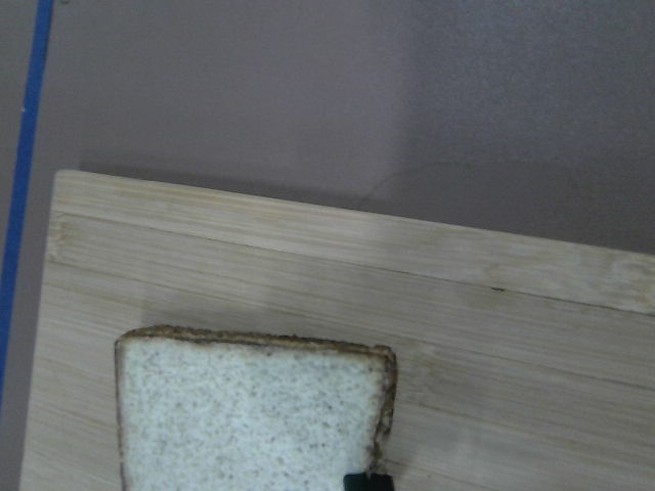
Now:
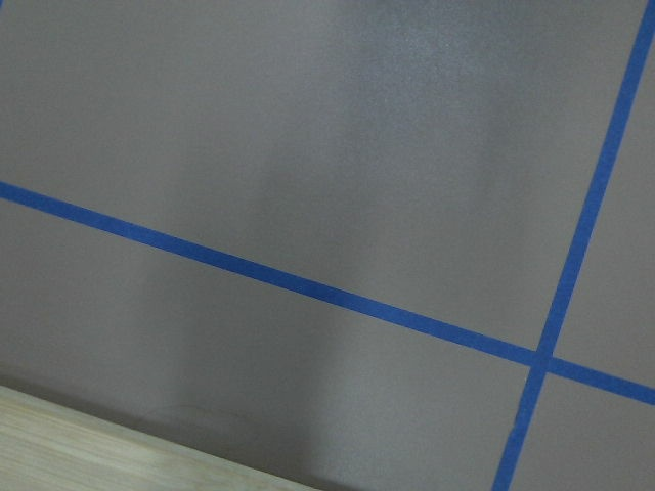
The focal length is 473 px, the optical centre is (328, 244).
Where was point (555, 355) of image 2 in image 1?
out of view
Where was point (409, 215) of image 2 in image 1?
out of view
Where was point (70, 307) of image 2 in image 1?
[240, 53]
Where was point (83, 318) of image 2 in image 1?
[260, 65]
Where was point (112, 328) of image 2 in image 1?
[303, 69]
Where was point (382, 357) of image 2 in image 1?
out of view
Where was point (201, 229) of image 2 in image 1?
out of view
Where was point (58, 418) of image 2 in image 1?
[248, 197]
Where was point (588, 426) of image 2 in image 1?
out of view
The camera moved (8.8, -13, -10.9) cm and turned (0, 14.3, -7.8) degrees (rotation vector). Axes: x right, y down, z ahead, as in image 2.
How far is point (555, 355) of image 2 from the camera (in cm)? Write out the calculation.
Match in image 1: out of view, so can't triangulate
Depth ≈ 28.9 cm
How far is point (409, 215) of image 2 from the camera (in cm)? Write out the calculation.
Match in image 1: out of view, so can't triangulate
Depth ≈ 29.3 cm
